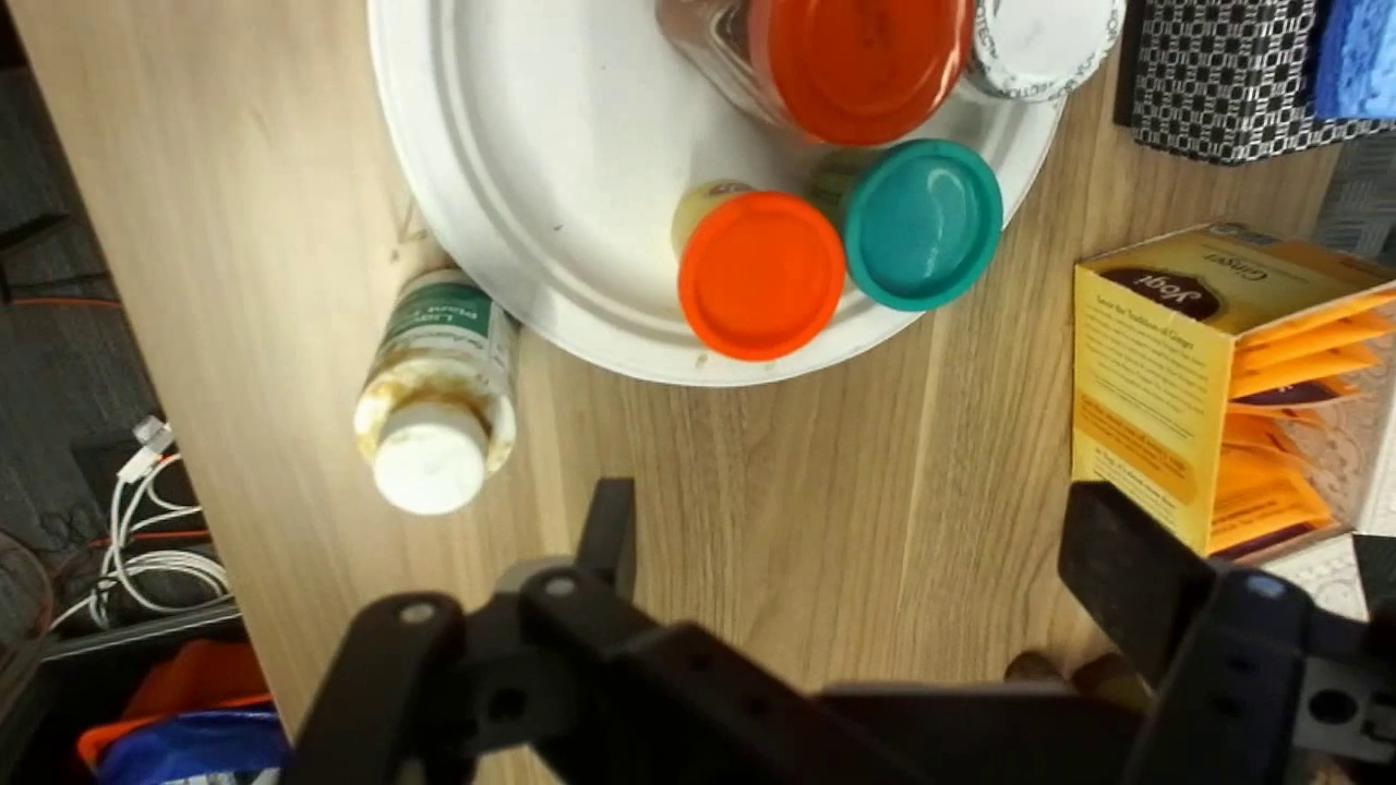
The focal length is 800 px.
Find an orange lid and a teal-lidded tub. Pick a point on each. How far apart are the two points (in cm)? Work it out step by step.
Orange lid: pixel (760, 277), depth ≈ 23.4 cm
Teal-lidded tub: pixel (925, 226), depth ≈ 23.9 cm
Gap across the image ≈ 5.2 cm
Depth gap = 23.9 - 23.4 = 0.5 cm
Straight-line distance = √(gap across the image² + depth gap²) = √(5.2² + 0.5²) = 5.2 cm
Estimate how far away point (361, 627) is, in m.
0.10
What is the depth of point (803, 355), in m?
0.29
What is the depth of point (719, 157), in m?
0.27
